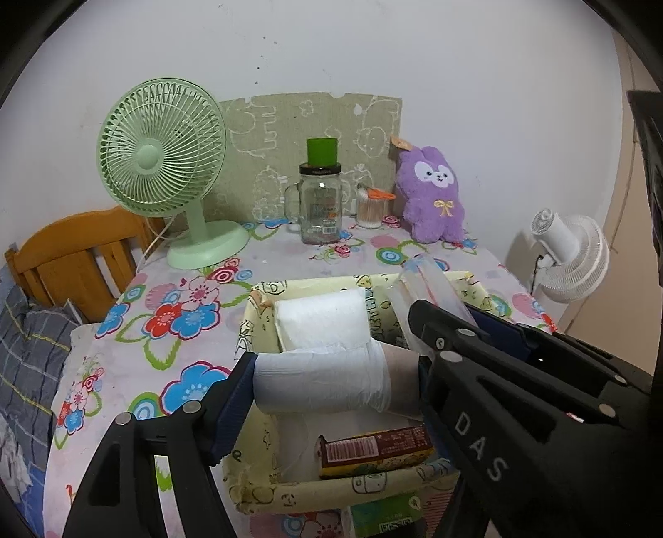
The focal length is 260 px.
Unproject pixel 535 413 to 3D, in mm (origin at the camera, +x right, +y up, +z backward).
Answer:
(49, -33, -39)

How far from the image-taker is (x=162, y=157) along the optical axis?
257 millimetres

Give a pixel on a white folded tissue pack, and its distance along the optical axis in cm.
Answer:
(322, 321), 17.9 cm

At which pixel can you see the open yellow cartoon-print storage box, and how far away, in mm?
[265, 494], 72 mm

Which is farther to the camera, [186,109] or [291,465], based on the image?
[186,109]

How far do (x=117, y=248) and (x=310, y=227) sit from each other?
1.733ft

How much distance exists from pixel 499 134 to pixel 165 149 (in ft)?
2.327

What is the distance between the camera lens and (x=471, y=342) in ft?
0.249

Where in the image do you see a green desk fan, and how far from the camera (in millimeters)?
[164, 165], 266 millimeters

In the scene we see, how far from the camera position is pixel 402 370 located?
0.296 feet

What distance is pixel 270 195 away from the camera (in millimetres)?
535

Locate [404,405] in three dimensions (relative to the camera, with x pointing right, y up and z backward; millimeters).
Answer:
(28, -52, -85)

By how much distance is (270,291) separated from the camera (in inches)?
7.54

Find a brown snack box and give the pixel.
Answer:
[375, 452]

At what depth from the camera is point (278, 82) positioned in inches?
15.94

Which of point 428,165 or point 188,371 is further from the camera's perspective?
point 428,165

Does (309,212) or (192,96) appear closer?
(192,96)

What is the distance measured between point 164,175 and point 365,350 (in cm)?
33.7

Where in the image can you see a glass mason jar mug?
[320, 203]

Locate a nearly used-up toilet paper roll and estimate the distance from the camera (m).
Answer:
(328,384), 0.090 m

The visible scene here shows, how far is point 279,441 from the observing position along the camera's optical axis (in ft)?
0.547

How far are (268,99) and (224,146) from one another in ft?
0.692

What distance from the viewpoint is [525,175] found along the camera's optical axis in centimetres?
55.1
